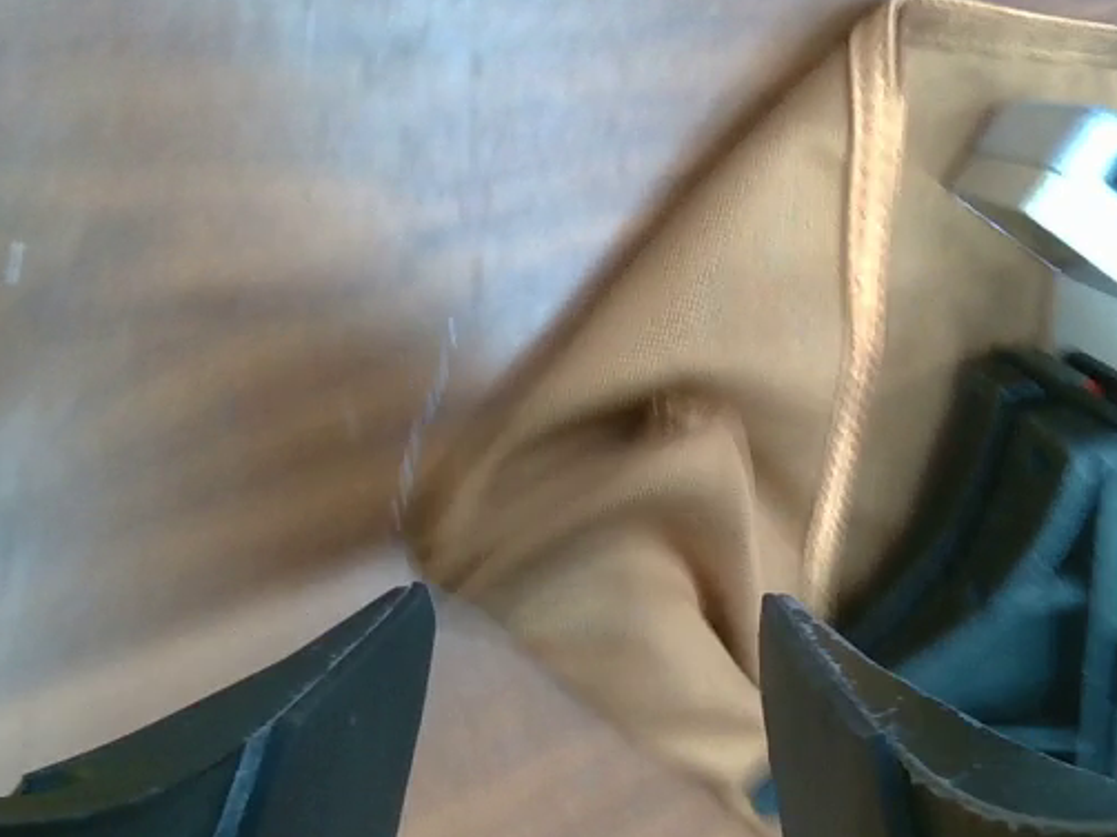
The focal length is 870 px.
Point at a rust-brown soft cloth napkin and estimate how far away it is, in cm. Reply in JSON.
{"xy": [711, 442], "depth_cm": 17.4}
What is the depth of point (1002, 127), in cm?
18.8
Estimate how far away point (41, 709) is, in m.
0.150
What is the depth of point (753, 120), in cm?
17.2
